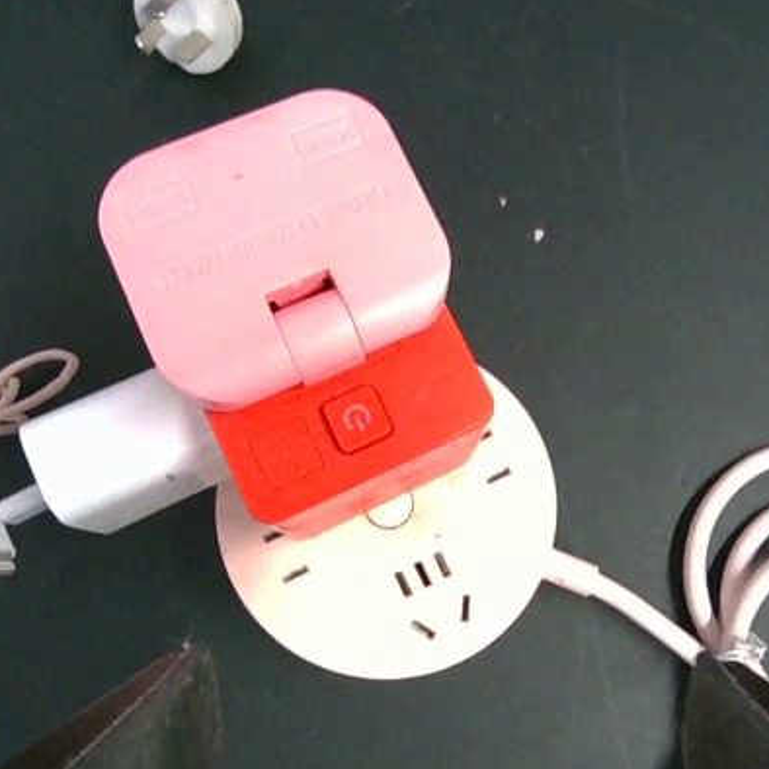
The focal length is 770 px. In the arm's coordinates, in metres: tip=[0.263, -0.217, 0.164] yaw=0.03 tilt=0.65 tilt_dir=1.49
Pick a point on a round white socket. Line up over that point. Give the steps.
Round white socket: pixel (401, 592)
Spot straight below the gripper: (418, 638)
Gap right in the picture ≈ -0.005 m
Gap up in the picture ≈ 0.013 m
Picture right, in the arm's axes = (cos(yaw), sin(yaw)) = (cos(0.03), sin(0.03)) = (1.000, 0.030)
Picture up, in the arm's axes = (-sin(yaw), cos(yaw)) = (-0.030, 1.000)
Move = gap right · picture right + gap up · picture up = -0.005 · (1.000, 0.030) + 0.013 · (-0.030, 1.000) = (-0.005, 0.013) m
New position = tip + move = (0.263, -0.217) + (-0.005, 0.013) = (0.258, -0.204) m
Length of the move = √((-0.005)² + 0.013²) = 0.014 m
Lined up before the move (within 0.02 m)? 0.014 < 0.02, so yes
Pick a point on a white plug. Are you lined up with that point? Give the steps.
White plug: pixel (188, 16)
Spot straight below the gripper: (418, 638)
Gap right in the picture ≈ -0.078 m
Gap up in the picture ≈ 0.197 m
Picture right, in the arm's axes = (cos(yaw), sin(yaw)) = (cos(0.03), sin(0.03)) = (1.000, 0.030)
Picture up, in the arm's axes = (-sin(yaw), cos(yaw)) = (-0.030, 1.000)
Move = gap right · picture right + gap up · picture up = -0.078 · (1.000, 0.030) + 0.197 · (-0.030, 1.000) = (-0.084, 0.195) m
New position = tip + move = (0.263, -0.217) + (-0.084, 0.195) = (0.179, -0.022) m
Length of the move = √((-0.084)² + 0.195²) = 0.212 m
Lined up (within 0.02 m)? 0.212 ≥ 0.02, so no
